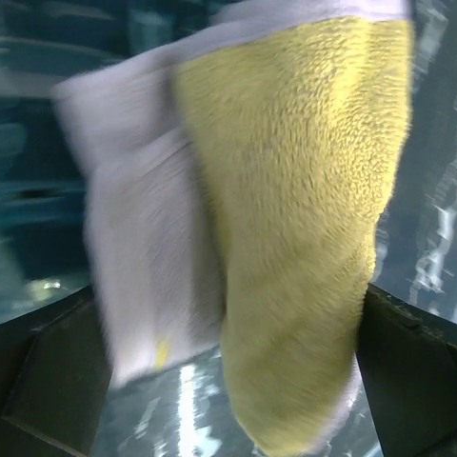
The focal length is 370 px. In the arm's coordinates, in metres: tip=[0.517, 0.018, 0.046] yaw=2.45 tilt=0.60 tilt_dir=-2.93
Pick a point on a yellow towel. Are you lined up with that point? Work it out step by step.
Yellow towel: at (297, 113)
Spot straight below the gripper: (235, 280)
Gap right in the image: about 0.002 m
Gap up in the image: about 0.067 m
Image right, in the arm's axes = (cos(yaw), sin(yaw)) = (cos(2.45), sin(2.45)) = (-0.770, 0.638)
Image up, in the arm's axes = (-sin(yaw), cos(yaw)) = (-0.638, -0.770)
Move = gap right * image right + gap up * image up = 0.002 * (-0.770, 0.638) + 0.067 * (-0.638, -0.770) = (-0.044, -0.050) m
Target = tip + move = (0.517, 0.018) + (-0.044, -0.050) = (0.473, -0.032) m
Length of the move = sqrt((-0.044)^2 + (-0.050)^2) = 0.067 m
Lined up (within 0.02 m)? 0.067 >= 0.02, so no
